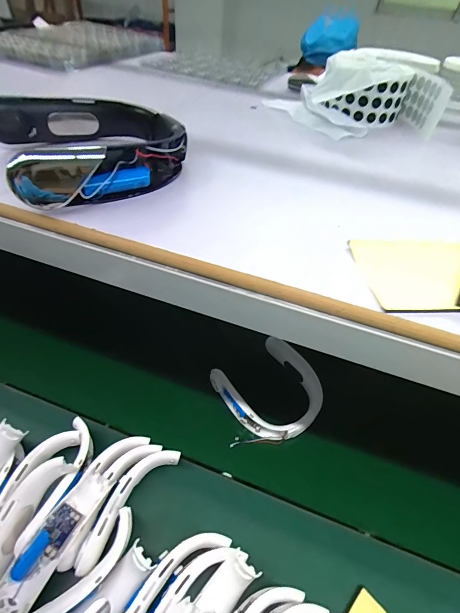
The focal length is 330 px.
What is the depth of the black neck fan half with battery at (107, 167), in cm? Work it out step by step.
Edges: (6, 180), (184, 159)
True span ≈ 18.2 cm
Span in pixels = √((184 - 6)² + (180 - 159)²) = 179 px
Depth = focal length · true span / span in pixels = 330 · 18.2 / 179 = 33.6 cm
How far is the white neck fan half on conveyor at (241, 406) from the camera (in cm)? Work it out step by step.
Edges: (265, 340), (319, 412)
True span ≈ 18.5 cm
Span in pixels = √((319 - 265)² + (412 - 340)²) = 90 px
Depth = focal length · true span / span in pixels = 330 · 18.5 / 90 = 67.8 cm
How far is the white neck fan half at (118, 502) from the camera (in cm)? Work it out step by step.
Edges: (173, 450), (74, 572)
True span ≈ 23.9 cm
Span in pixels = √((173 - 74)² + (572 - 450)²) = 157 px
Depth = focal length · true span / span in pixels = 330 · 23.9 / 157 = 50.2 cm
